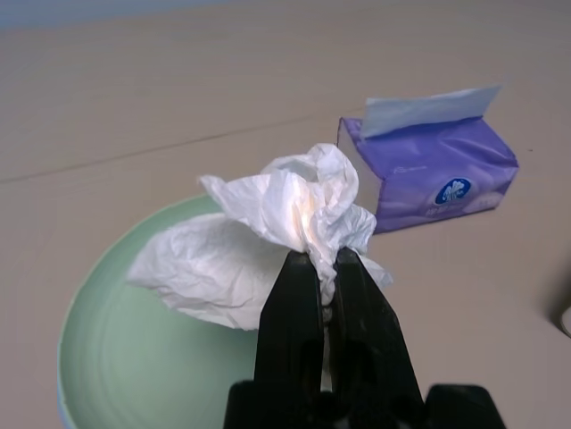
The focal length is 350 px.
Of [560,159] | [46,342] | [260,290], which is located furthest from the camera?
[560,159]

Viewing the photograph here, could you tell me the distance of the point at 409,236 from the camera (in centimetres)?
28.0

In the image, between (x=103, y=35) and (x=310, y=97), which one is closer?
(x=310, y=97)

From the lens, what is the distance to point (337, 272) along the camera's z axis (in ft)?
0.32

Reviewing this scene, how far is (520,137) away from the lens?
0.38m

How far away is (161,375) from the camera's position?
19.6 centimetres

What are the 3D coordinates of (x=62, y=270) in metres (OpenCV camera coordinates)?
(-0.173, 0.041, 0.270)

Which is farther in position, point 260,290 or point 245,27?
point 245,27

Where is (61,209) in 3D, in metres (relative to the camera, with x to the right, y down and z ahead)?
(-0.208, -0.008, 0.322)

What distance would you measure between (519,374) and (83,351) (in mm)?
250

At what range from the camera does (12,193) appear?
34.2 cm

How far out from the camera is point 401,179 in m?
0.25

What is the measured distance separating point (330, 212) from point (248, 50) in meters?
0.57

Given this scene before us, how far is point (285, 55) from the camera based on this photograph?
0.57 metres

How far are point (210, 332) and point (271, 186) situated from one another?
14.7 cm

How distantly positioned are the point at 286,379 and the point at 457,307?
205 millimetres

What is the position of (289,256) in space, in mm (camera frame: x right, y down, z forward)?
(1, 11, 102)

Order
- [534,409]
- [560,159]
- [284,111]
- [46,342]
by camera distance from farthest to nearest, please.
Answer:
1. [284,111]
2. [560,159]
3. [46,342]
4. [534,409]

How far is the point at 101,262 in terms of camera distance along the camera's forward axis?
0.764 feet

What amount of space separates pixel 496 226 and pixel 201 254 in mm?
260

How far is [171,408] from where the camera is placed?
18.3 cm

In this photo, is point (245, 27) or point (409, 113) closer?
point (409, 113)

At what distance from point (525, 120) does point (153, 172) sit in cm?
41.9
